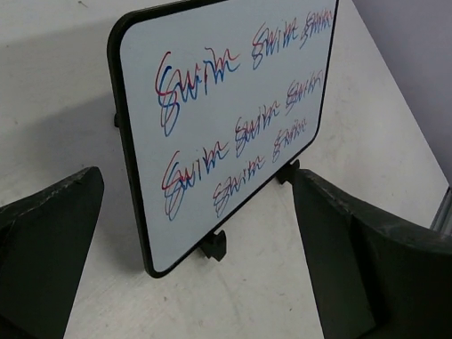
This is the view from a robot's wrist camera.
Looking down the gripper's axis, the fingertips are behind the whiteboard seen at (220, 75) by 119 mm.
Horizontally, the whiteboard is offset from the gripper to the right.
